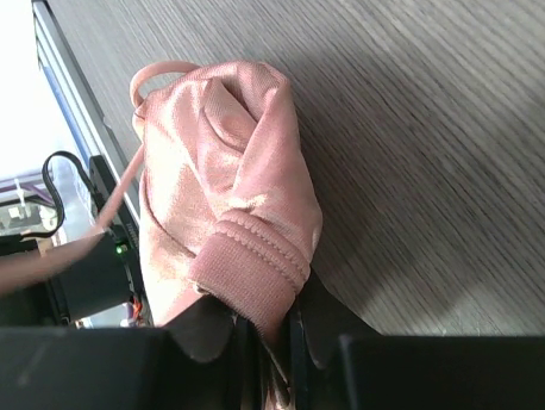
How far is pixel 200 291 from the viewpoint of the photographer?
0.315 feet

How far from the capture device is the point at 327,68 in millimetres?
144

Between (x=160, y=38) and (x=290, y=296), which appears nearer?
(x=290, y=296)

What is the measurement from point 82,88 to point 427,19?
0.399 m

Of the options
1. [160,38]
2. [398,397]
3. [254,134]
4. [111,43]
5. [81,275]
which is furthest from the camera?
[81,275]

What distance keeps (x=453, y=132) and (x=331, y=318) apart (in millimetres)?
57

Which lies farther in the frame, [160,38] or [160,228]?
[160,38]

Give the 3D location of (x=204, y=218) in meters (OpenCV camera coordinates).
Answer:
(-0.020, 0.004, 0.134)

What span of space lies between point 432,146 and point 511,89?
2.5cm

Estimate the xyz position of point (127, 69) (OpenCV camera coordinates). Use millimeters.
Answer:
(-94, -87, 302)

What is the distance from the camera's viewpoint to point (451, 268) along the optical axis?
0.125 m

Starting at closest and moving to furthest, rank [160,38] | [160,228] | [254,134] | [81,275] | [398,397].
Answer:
1. [398,397]
2. [254,134]
3. [160,228]
4. [160,38]
5. [81,275]

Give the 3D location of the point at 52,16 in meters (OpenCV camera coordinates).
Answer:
(-0.230, -0.198, 0.489)

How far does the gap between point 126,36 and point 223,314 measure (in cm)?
24.7

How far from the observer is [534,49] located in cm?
9.2

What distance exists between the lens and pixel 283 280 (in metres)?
0.091

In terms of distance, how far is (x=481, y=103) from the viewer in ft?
0.343

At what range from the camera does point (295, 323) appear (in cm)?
8.8

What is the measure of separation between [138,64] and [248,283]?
23.2cm

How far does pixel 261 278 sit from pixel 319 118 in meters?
0.080

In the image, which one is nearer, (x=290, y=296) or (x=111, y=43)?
(x=290, y=296)

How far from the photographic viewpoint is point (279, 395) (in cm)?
10.2

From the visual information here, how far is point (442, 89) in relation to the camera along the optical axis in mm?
112
